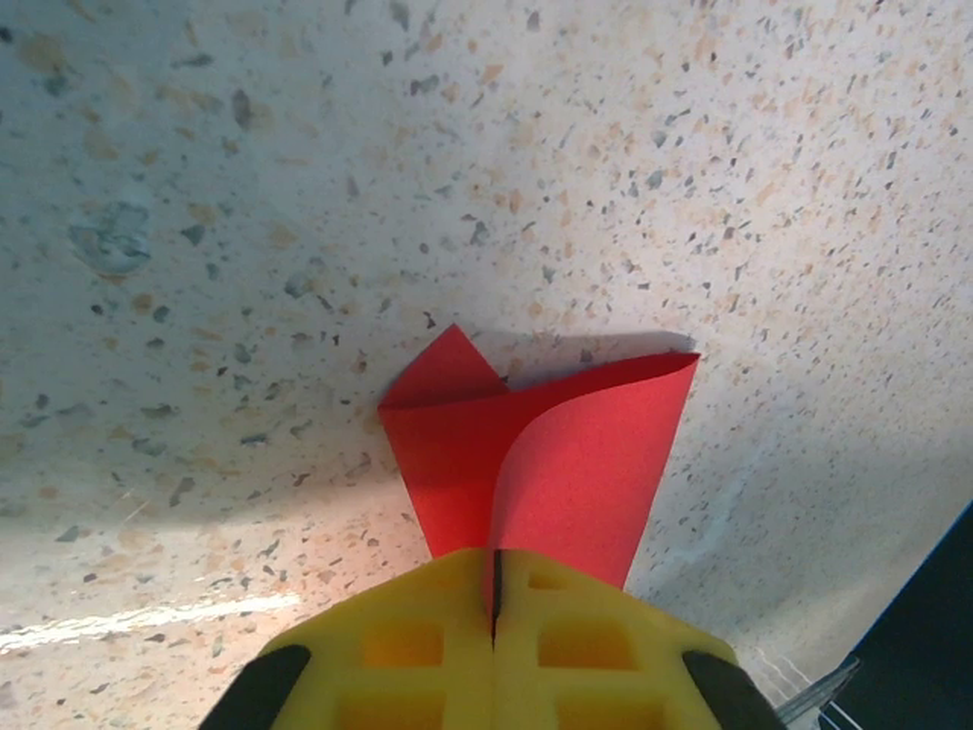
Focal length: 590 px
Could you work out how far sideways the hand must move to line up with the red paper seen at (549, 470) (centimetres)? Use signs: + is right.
1.1
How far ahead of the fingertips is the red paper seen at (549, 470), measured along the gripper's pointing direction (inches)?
1.2
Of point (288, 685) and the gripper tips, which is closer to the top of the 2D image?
the gripper tips
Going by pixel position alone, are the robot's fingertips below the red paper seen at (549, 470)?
yes
